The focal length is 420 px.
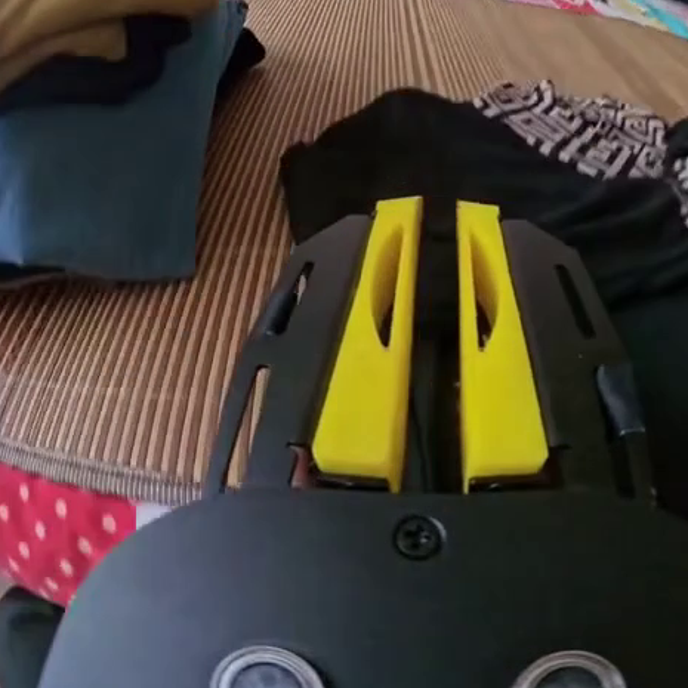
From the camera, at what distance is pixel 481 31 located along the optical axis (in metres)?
0.536

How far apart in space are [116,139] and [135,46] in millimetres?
71

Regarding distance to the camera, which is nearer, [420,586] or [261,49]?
[420,586]

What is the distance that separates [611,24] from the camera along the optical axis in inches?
23.84

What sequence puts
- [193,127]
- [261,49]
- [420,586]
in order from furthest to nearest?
[261,49] > [193,127] > [420,586]

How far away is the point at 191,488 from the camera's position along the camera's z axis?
0.224 m

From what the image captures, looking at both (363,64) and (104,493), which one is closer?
(104,493)

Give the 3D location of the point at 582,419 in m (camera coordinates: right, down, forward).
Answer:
(0.041, 0.016, 0.067)

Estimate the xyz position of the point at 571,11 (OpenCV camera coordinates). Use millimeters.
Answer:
(500, -731, 634)

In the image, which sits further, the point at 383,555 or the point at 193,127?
the point at 193,127

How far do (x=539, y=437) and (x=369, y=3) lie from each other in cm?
81.3

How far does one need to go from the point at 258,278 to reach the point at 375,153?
16.1 centimetres

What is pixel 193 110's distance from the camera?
31.1 centimetres

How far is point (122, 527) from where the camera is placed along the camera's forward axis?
0.221 m

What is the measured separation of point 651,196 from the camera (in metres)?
0.293

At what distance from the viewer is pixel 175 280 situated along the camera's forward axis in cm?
29.4

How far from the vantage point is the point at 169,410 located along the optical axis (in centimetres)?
24.8

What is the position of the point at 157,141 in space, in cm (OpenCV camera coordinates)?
(-15.1, -14.3, 28.6)

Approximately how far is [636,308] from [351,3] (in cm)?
71.2

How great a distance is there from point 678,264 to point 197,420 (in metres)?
0.361

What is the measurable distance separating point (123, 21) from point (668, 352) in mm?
458

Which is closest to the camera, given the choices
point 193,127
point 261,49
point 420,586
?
point 420,586

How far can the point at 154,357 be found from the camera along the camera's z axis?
0.265m
